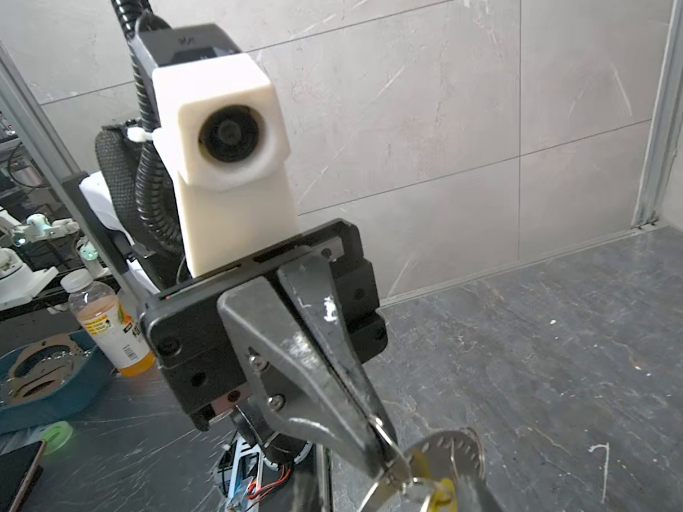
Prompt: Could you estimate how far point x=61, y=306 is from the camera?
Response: 1124 mm.

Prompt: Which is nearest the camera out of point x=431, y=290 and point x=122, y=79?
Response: Point x=122, y=79.

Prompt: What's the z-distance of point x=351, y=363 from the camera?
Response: 128 mm.

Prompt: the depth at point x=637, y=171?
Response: 716 mm.

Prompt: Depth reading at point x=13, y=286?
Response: 1134 mm.

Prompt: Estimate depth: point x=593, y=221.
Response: 760 mm.

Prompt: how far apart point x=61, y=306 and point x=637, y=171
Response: 1442 mm.

